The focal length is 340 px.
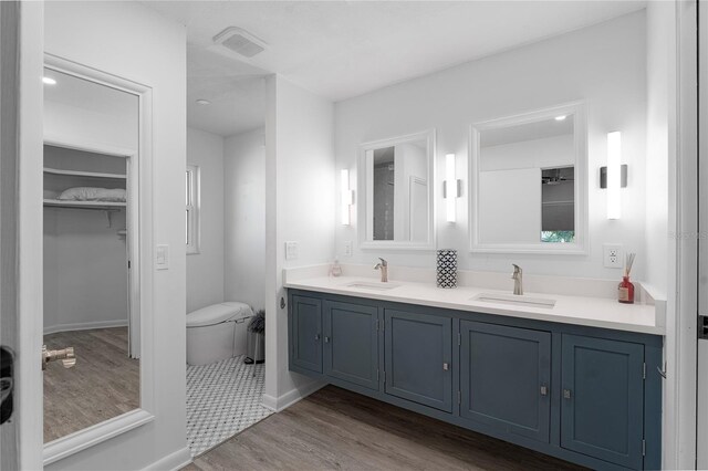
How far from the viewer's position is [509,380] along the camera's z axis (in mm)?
1680

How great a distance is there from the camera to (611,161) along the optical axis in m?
1.88

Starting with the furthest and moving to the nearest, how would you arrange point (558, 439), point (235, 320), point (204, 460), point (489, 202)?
point (235, 320) → point (489, 202) → point (204, 460) → point (558, 439)

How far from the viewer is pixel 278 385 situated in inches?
98.9

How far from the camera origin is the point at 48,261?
1.52 metres

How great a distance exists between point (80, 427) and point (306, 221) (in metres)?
1.81

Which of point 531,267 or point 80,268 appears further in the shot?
point 531,267

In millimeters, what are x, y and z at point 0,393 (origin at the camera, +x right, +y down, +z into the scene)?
(-441, 197, 425)

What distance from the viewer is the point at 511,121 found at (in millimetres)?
2230

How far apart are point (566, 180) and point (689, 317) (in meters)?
1.29

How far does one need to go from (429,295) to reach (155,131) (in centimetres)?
177

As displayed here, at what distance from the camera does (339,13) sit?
6.12ft

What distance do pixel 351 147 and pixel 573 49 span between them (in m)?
1.67

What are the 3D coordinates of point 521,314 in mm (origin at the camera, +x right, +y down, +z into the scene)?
(791, 373, 1607)

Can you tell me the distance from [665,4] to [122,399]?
2.79m

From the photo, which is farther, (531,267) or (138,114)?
(531,267)

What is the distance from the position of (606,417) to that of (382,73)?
2.43 metres

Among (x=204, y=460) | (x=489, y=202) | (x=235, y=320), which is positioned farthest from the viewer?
(x=235, y=320)

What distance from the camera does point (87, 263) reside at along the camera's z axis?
1672 millimetres

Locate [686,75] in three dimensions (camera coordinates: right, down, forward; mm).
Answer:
(940, -452, 963)

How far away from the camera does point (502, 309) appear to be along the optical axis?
65.6 inches

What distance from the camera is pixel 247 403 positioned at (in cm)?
256
